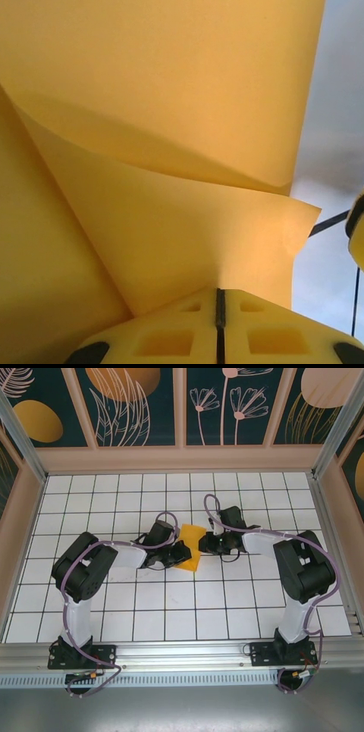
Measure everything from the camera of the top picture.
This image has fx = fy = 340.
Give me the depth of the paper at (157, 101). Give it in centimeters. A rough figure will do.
around 8 centimeters

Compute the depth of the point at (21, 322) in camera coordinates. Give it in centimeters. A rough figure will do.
around 6 centimeters

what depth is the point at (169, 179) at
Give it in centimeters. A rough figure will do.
around 8 centimeters

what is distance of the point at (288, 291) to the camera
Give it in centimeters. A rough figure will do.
around 12 centimeters

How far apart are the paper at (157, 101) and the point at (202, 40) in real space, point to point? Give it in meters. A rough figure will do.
around 0.02 meters

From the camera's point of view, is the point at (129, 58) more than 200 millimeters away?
nope

